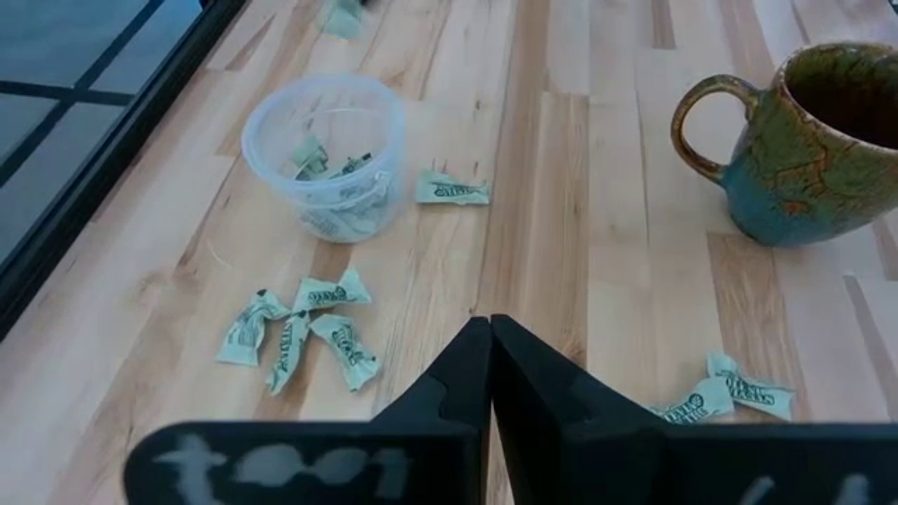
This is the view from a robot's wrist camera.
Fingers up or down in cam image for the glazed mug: up
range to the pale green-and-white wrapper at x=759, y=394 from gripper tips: 24.3 cm
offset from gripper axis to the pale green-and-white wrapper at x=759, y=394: right by 17.2 cm and down by 11.3 cm
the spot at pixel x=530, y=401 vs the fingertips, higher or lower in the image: lower
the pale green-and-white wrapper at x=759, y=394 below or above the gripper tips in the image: below
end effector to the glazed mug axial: 16.4 cm
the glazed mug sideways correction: right by 19.5 cm
